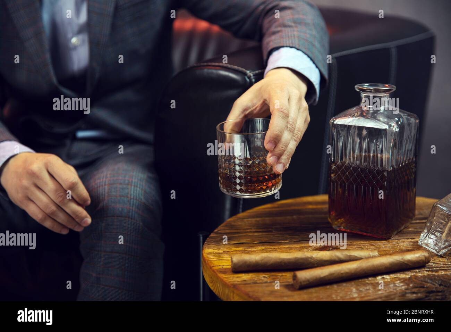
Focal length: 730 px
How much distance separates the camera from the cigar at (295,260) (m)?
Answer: 0.792
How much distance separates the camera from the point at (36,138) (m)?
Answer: 1.155
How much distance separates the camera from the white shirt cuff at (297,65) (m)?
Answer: 0.982
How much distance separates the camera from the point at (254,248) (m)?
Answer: 0.846
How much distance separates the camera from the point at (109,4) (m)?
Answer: 1.115
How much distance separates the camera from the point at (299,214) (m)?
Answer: 0.945
